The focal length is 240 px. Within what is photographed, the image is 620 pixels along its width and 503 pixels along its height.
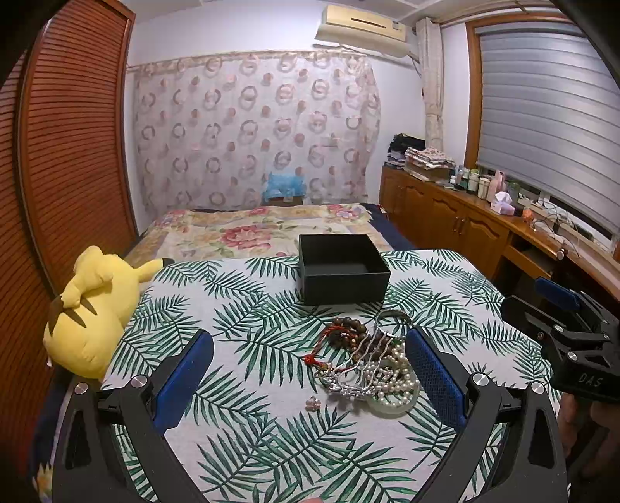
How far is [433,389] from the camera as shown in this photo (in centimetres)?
7.7

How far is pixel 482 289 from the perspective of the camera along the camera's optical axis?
15.28 inches

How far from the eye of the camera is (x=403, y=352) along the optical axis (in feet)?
0.863

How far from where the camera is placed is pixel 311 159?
204.8 centimetres

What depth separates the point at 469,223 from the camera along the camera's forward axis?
1.233m

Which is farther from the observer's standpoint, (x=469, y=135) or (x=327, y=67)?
(x=327, y=67)

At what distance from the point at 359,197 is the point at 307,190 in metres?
0.520

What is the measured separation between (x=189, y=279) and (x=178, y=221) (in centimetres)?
106.3

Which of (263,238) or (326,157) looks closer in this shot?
(263,238)

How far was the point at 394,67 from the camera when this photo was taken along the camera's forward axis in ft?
5.379

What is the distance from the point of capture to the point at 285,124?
6.027 ft

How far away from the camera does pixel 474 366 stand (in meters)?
0.246

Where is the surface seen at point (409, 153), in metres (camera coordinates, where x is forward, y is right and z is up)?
(1.699, 0.825, 0.908)

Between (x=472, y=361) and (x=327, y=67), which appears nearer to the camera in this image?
(x=472, y=361)

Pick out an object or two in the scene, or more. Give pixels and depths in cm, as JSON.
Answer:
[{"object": "cloth", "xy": [240, 309], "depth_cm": 33.8}]

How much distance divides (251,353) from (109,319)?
18.91 inches

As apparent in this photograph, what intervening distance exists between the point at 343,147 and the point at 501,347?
2.119 meters

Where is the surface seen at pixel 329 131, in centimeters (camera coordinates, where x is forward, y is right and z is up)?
(192.4, 17.5, 120.1)
